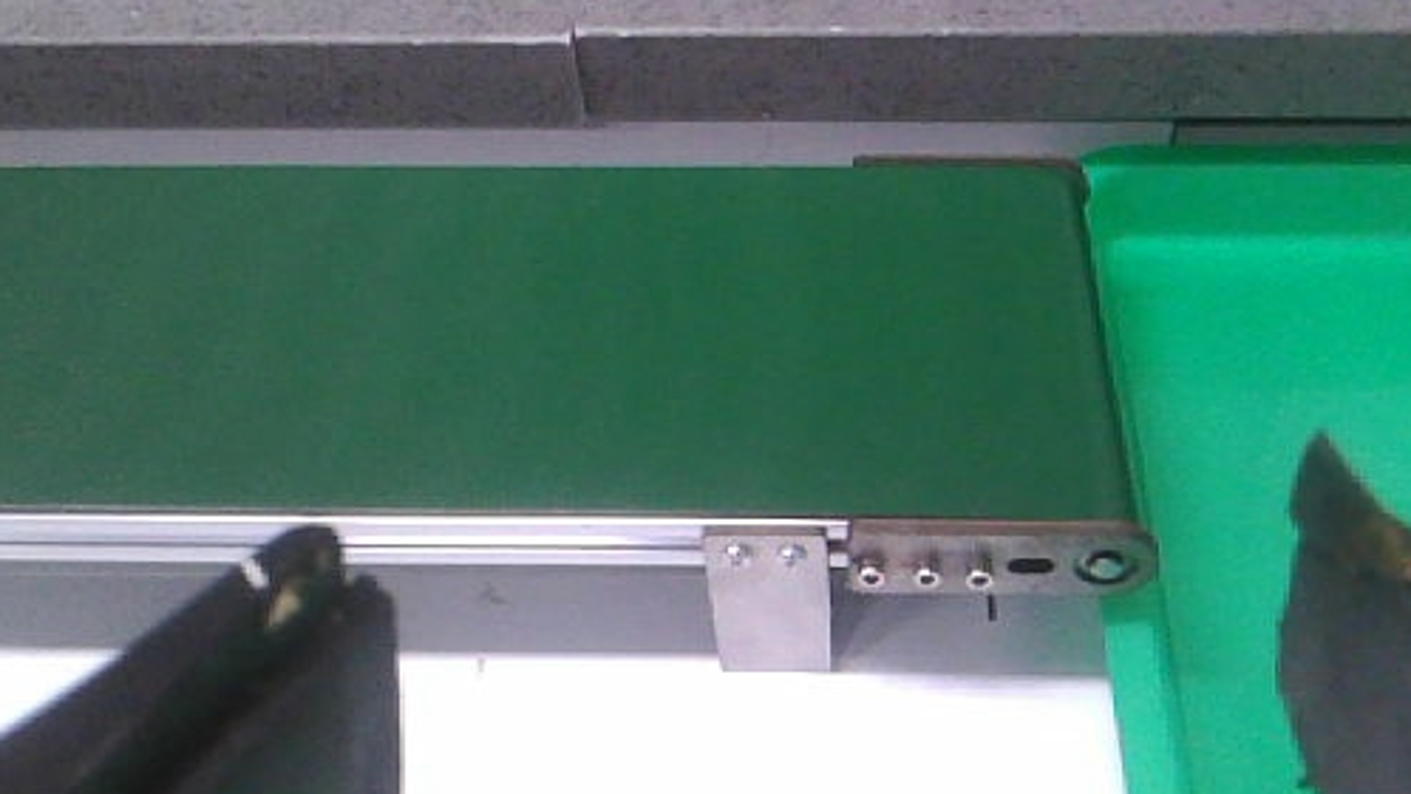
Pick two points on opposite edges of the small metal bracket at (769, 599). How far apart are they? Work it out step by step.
Actual size: about 3.3 cm
Edges: (711, 601), (827, 598)
Size in the image = sqrt((827 - 711)^2 + (601 - 598)^2) = 116 px
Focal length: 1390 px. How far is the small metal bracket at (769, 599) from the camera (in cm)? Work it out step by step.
Distance = focal length * actual size / size in the image = 1390 * 3.3 / 116 = 39.5 cm
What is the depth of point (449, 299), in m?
0.44
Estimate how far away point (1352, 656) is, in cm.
10.1
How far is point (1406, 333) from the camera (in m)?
0.51
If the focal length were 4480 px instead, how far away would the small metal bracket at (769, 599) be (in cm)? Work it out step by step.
Distance = focal length * actual size / size in the image = 4480 * 3.3 / 116 = 127.4 cm
